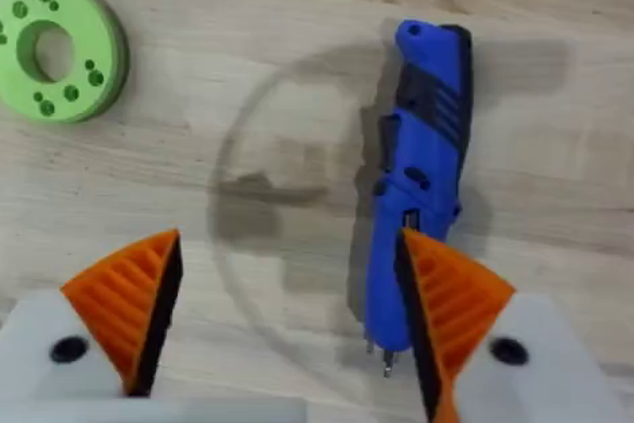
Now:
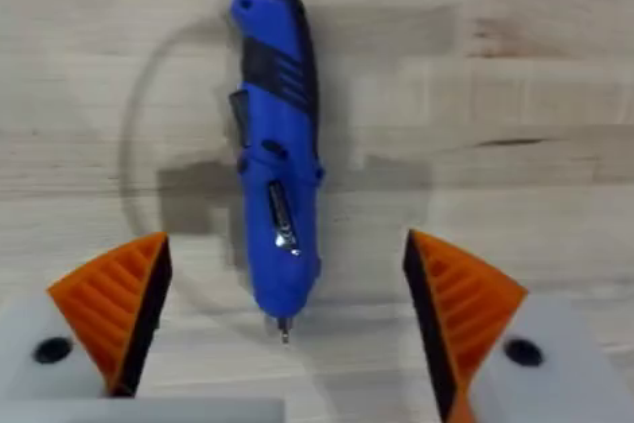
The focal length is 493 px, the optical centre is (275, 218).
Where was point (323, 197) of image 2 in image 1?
[456, 236]
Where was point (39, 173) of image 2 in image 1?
[182, 164]
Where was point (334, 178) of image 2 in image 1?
[470, 218]
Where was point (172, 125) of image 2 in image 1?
[314, 139]
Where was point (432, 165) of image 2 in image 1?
[576, 222]
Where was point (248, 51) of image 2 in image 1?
[406, 77]
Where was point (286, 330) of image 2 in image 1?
[389, 364]
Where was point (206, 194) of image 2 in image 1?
[332, 211]
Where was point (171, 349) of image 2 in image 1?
[267, 356]
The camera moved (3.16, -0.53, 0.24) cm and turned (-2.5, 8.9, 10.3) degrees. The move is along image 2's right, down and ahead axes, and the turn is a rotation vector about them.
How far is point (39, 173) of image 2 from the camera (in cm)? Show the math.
In image 1: (182, 164)
Lens distortion: small
Without the rotation = (182, 164) rotated by (2.5, -8.9, -10.3) degrees = (89, 165)
Shift in x = 89 - 39 = 50 px
Pixels from centre = 89 - 275 = -186 px
Depth = (focal length * move right - pixels from centre * move ahead) / shift = (493 * 3.16 - (-186) * 0.24) / 50 = (1557.88 - (-44.64)) / 50 = 1602.52 / 50 = 32.1 cm
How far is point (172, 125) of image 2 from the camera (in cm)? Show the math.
In image 1: (314, 139)
Lens distortion: small
Without the rotation = (314, 139) rotated by (2.5, -8.9, -10.3) degrees = (221, 118)
Shift in x = 221 - 172 = 49 px
Pixels from centre = 221 - 275 = -54 px
Depth = (focal length * move right - pixels from centre * move ahead) / shift = (493 * 3.16 - (-54) * 0.24) / 49 = (1557.88 - (-12.96)) / 49 = 1570.84 / 49 = 32.1 cm
